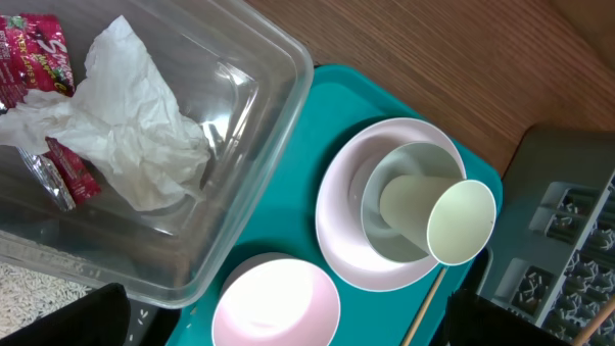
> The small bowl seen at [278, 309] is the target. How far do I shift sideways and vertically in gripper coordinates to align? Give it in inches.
0.4 inches left, 7.5 inches down
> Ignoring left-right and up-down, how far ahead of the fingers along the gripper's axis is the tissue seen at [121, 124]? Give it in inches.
6.4 inches
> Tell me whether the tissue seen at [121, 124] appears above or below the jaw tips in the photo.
above
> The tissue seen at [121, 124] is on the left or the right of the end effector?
left
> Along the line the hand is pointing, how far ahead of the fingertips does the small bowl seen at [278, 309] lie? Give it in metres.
0.175 metres
